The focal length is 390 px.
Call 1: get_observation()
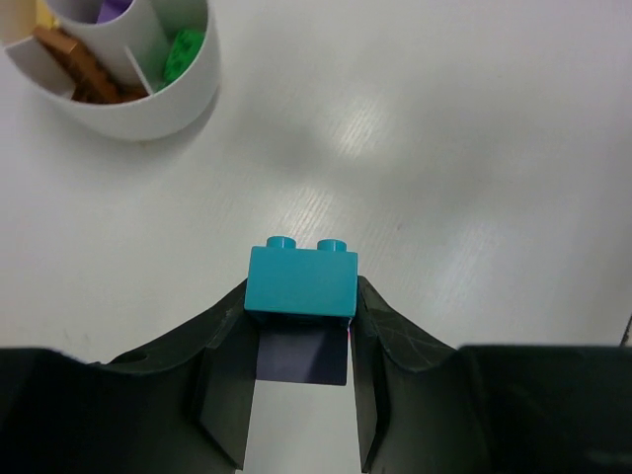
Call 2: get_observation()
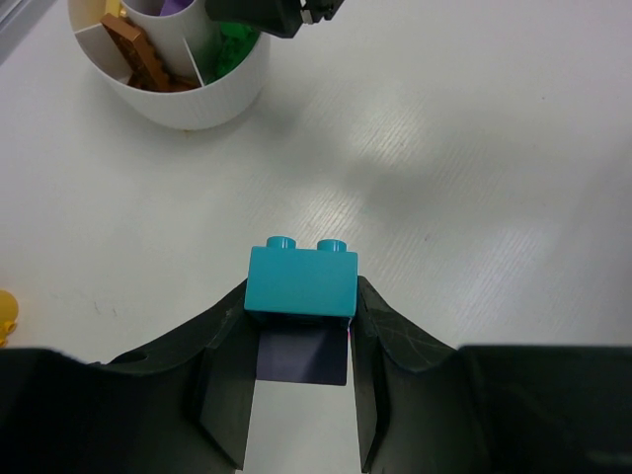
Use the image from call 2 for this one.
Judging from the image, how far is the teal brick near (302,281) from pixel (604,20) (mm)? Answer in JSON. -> {"estimate_mm": 515}
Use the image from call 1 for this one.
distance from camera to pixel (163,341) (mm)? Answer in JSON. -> {"estimate_mm": 85}
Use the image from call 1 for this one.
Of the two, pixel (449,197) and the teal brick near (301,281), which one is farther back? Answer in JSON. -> {"estimate": "pixel (449,197)"}
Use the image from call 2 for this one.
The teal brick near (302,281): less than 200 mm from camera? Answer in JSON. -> {"estimate": true}
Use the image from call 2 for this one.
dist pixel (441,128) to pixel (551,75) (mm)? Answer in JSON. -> {"estimate_mm": 140}
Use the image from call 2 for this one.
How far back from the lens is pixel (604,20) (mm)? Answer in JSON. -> {"estimate_mm": 421}
